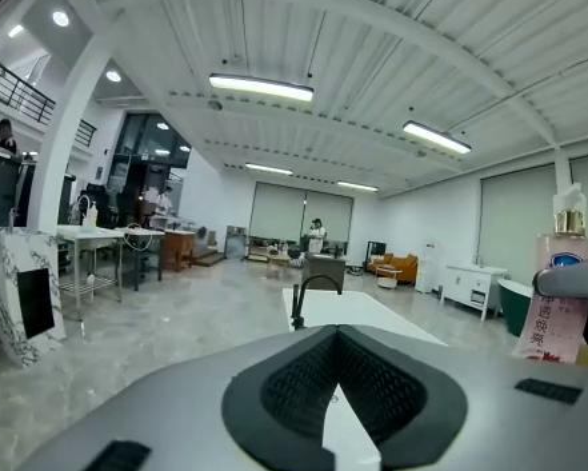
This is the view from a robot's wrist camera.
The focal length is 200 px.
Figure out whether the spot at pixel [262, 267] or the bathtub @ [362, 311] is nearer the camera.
The bathtub @ [362, 311].
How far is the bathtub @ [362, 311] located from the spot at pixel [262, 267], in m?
~4.716 metres.
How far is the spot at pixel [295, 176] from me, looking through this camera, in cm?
~555.0 centimetres.
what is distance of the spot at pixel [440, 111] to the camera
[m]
~2.019 metres.
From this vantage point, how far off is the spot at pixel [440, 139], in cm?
~216.3 centimetres.
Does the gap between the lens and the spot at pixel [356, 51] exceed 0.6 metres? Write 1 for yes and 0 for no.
1
